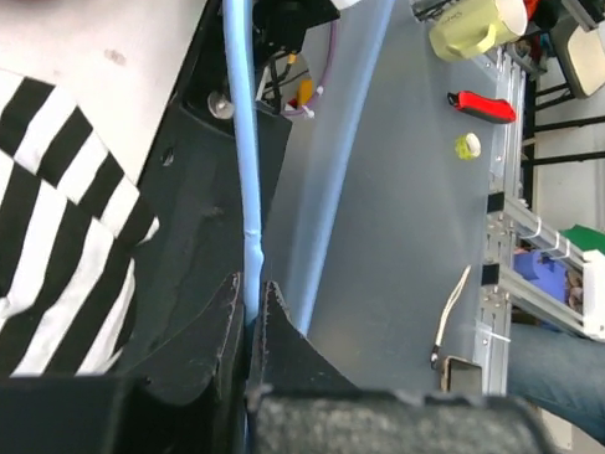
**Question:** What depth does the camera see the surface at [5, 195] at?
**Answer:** 29.4 centimetres.

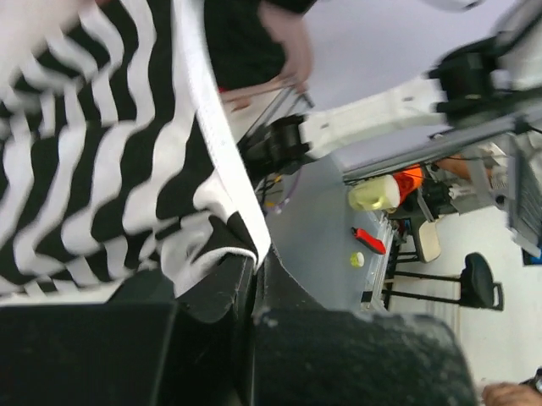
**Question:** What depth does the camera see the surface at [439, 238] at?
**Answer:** 276.5 centimetres.

